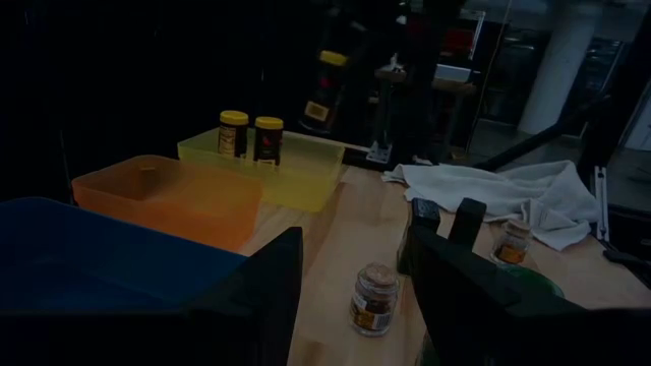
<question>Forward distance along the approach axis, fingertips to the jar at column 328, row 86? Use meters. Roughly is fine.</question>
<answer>~0.38 m</answer>
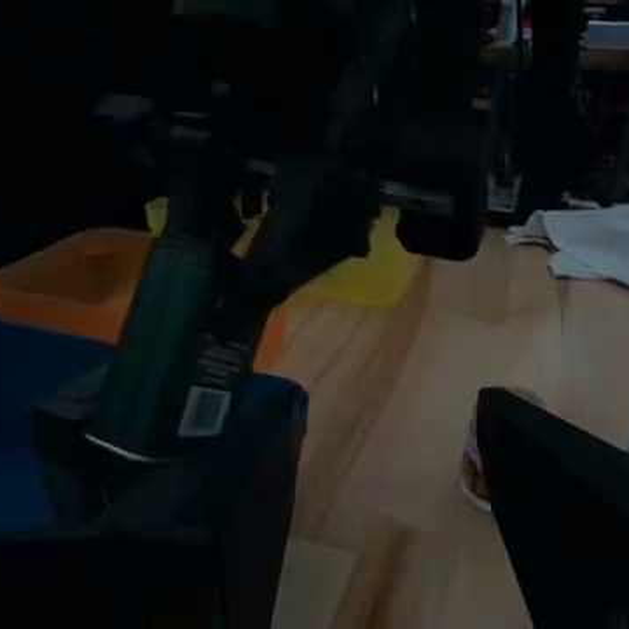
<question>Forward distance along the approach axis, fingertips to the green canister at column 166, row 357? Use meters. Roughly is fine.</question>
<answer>~0.09 m</answer>
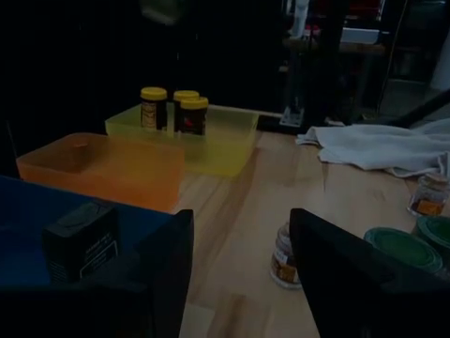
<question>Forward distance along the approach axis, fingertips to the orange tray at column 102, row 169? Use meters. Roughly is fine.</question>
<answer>~0.37 m</answer>
